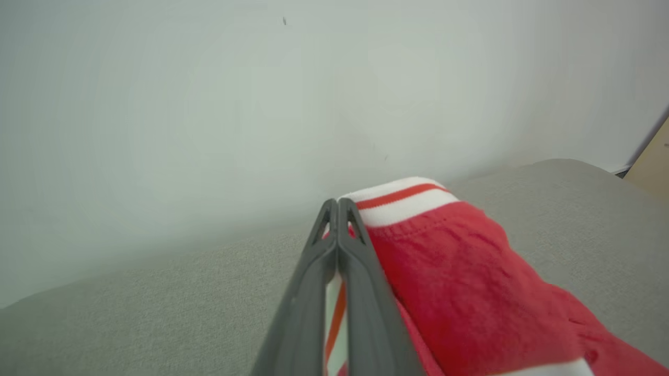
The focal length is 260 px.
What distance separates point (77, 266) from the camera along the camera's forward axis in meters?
0.39

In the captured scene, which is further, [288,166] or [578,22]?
[578,22]

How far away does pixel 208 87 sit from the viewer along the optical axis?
0.33 meters

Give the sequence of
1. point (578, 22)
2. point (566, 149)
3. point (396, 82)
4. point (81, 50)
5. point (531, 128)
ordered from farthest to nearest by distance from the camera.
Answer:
point (566, 149), point (531, 128), point (578, 22), point (396, 82), point (81, 50)

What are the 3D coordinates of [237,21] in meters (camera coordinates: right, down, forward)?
(-0.115, -0.191, 0.307)

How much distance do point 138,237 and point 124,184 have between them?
0.333 ft

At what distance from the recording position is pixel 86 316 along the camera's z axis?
0.23 metres

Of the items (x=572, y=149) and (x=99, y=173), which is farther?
(x=572, y=149)

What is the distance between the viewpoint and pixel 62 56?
0.863ft

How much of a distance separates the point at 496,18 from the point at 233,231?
598 mm

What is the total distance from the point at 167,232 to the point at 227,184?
13.1cm

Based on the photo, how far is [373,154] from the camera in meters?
0.49

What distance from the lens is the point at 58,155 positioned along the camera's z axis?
12.13 inches

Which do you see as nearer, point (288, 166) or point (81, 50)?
point (81, 50)

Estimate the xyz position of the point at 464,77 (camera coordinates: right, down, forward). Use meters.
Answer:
(0.247, -0.189, 0.474)

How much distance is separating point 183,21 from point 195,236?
12.95 inches

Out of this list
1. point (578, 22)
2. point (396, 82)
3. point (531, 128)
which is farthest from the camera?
point (531, 128)

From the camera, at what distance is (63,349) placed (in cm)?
20.6

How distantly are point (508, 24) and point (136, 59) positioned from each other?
0.59m

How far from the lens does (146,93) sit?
311mm

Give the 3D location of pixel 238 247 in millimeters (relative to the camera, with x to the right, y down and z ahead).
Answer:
(-116, 86, 317)

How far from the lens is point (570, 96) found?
0.61 meters

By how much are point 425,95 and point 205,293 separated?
450mm
